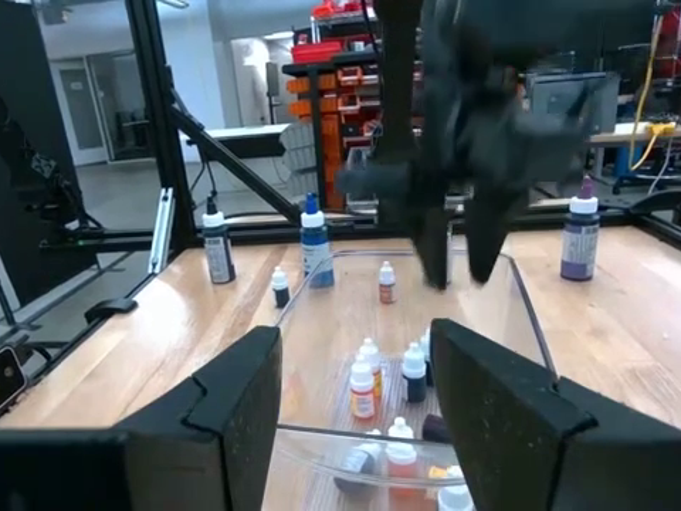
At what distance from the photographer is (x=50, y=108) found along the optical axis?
2.699 metres

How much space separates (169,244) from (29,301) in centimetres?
226.5

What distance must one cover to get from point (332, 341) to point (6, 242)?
2.540 m

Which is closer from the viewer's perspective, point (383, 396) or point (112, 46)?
point (383, 396)

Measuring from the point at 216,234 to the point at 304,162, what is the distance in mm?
2176

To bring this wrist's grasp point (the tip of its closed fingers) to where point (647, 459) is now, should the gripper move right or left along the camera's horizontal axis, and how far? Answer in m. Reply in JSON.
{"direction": "right", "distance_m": 0.027}

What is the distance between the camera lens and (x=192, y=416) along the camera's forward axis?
6.0cm

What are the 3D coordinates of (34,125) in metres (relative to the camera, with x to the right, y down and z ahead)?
(-1.776, -0.755, 2.554)

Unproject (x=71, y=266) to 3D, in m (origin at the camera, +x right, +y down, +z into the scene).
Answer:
(-1.715, 0.068, 2.823)

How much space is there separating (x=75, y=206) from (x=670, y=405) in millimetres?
840

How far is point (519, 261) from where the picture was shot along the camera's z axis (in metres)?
0.630

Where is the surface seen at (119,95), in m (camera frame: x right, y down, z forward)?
(-1.920, -1.389, 3.881)

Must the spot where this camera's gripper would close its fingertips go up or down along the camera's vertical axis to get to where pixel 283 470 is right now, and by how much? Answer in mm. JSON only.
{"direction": "down", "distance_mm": 127}

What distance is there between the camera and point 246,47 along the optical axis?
3865 millimetres

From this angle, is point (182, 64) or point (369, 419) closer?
point (369, 419)

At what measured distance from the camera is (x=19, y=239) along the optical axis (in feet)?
7.828

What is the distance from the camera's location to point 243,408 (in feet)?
0.216

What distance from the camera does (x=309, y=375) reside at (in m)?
0.409

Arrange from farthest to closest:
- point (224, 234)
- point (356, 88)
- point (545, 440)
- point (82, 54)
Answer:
point (82, 54), point (356, 88), point (224, 234), point (545, 440)

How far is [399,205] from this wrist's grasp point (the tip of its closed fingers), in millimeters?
218

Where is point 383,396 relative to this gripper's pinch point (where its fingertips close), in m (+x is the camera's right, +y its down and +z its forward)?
(0.031, 0.096, 0.266)

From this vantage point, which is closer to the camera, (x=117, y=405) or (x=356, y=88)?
(x=117, y=405)

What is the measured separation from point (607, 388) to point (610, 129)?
215.8 cm

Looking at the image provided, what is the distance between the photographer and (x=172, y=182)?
726 mm

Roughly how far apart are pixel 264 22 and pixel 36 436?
4267 millimetres

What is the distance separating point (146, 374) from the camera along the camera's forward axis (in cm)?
42.6

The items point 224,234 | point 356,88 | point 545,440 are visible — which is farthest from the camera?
point 356,88
